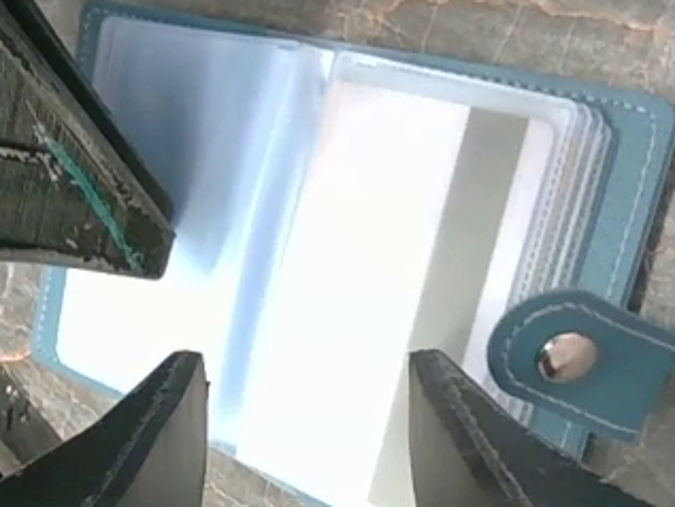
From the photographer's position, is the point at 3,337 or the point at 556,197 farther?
the point at 3,337

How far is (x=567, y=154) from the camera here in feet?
0.596

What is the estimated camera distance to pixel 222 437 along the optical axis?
22.5cm

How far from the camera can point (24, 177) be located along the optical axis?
194 millimetres

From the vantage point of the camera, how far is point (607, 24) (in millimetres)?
185

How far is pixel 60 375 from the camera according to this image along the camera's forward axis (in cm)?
26.2

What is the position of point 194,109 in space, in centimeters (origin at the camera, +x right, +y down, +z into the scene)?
(-3.6, -3.6, 23.0)

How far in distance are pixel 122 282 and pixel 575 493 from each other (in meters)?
0.179

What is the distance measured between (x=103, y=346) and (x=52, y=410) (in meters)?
0.031

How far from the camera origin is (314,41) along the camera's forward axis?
0.716 feet

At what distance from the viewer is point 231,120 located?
22.4 centimetres

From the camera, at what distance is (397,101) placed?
7.86 inches

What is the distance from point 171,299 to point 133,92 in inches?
2.18

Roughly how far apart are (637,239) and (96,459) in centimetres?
11.8

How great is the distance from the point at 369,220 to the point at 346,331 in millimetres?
25

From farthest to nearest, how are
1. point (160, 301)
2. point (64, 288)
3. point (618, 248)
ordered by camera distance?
point (64, 288) → point (160, 301) → point (618, 248)

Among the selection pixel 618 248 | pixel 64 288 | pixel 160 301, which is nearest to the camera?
pixel 618 248

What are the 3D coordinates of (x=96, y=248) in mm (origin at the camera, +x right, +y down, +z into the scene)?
(-54, -1, 204)

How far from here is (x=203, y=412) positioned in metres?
0.133

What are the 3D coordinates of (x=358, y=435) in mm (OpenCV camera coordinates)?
(5, 40, 204)

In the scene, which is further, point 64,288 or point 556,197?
point 64,288

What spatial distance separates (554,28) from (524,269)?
5.0cm
